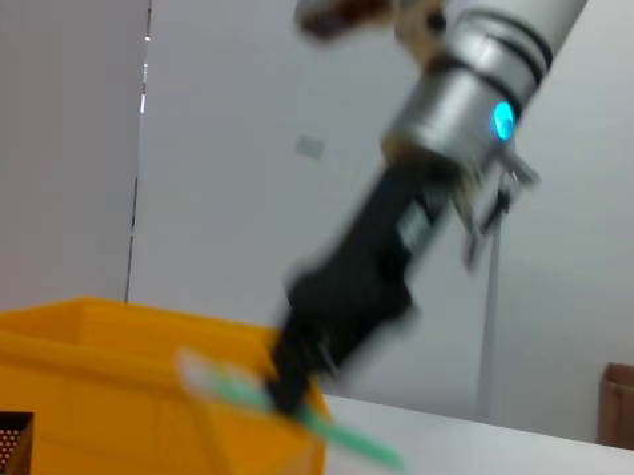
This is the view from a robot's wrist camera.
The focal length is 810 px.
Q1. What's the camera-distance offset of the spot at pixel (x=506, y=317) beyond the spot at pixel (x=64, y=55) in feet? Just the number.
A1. 6.3

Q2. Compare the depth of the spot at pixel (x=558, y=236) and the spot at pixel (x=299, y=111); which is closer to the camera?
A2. spot at pixel (x=299, y=111)

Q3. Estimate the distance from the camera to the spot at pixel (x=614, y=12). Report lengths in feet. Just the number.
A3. 8.3

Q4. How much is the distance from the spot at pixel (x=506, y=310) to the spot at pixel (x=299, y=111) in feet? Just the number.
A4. 6.3

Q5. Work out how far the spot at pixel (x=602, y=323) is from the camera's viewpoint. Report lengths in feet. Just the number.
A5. 8.6

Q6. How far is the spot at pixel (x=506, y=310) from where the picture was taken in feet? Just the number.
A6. 8.8

